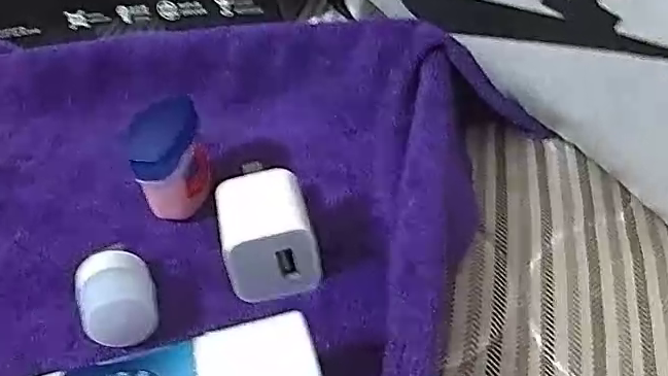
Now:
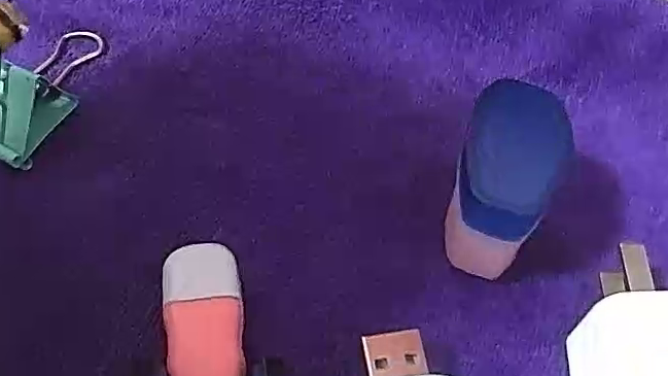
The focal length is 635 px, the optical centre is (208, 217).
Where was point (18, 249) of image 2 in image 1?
out of view
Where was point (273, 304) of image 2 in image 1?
[59, 263]
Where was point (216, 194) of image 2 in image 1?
[31, 220]
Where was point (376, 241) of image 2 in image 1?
[119, 219]
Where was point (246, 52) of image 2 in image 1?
[53, 144]
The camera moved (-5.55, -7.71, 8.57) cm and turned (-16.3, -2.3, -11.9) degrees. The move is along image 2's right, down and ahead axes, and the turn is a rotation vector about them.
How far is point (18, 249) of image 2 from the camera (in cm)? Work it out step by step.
Match in image 1: out of view, so can't triangulate
Estimated depth ≈ 15.6 cm
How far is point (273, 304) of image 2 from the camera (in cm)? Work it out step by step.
Match in image 1: (59, 263)
Lens distortion: small
Corrected for the turn = (59, 263) rotated by (16.3, 2.3, 11.9) degrees = (95, 52)
Shift in y = 52 - 304 = -252 px
Pixels from centre = 52 - 217 = -165 px
Depth = (focal length × move down - pixels from centre × move ahead) / shift = (635 × (-7.71) - (-165) × 8.57) / (-252) = (-4895.85 - (-1414.05)) / (-252) = -3481.8 / (-252) = 13.8 cm
